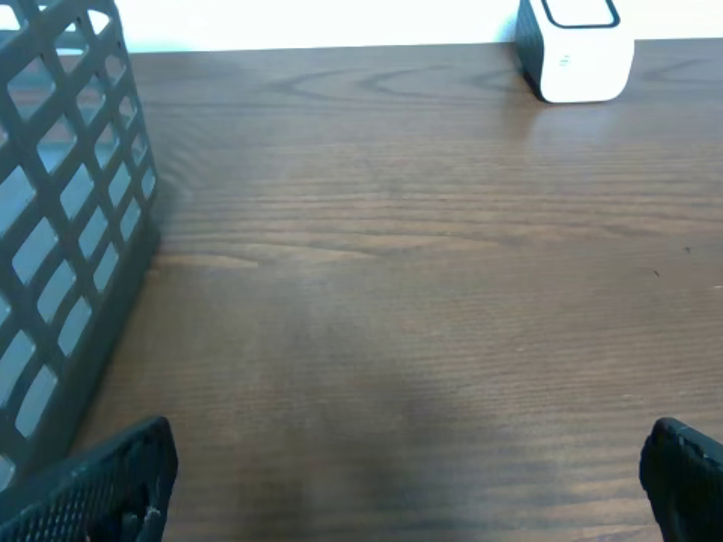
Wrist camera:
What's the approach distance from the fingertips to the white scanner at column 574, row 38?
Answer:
16.0 in
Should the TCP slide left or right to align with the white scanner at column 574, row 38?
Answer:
right
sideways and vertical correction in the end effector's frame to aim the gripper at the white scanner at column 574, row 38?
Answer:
5.8 in right, then 2.7 in up
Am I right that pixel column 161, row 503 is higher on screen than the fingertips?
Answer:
no
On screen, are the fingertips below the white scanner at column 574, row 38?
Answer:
yes
